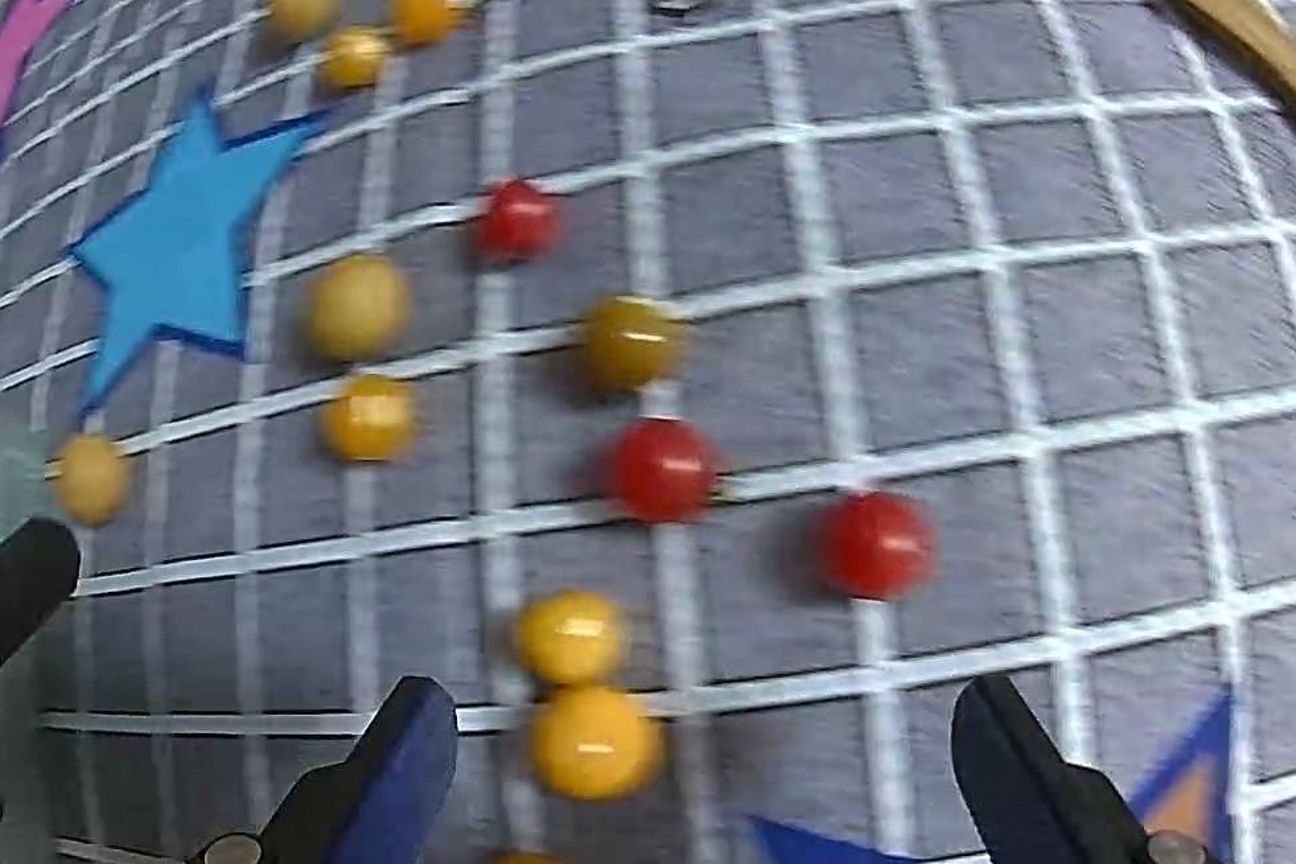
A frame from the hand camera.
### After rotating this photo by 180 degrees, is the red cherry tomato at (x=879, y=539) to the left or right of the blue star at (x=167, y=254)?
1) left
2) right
1

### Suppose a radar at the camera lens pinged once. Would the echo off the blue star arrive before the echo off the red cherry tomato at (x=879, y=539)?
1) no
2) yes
1

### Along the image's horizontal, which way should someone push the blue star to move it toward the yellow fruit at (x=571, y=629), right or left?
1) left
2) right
2

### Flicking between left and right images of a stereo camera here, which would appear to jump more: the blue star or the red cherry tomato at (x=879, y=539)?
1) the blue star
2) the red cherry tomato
2

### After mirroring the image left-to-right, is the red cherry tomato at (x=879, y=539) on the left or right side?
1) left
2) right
1

